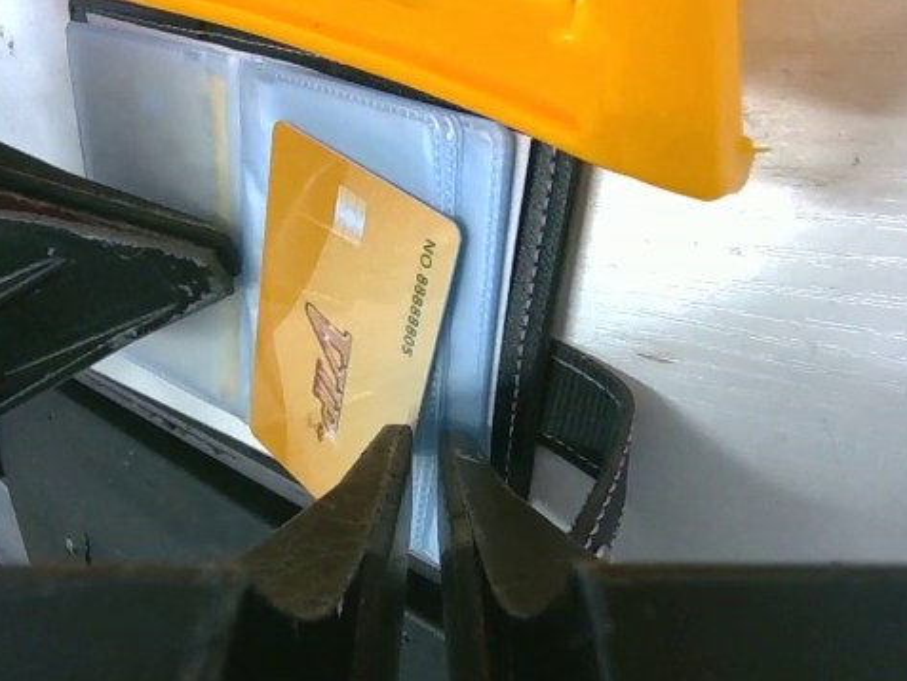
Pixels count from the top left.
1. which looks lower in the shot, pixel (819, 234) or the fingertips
the fingertips
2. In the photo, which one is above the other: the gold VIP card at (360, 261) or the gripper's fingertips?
the gold VIP card at (360, 261)
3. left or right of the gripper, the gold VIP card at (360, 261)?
left
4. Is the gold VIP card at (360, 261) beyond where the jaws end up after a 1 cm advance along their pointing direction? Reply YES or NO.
YES
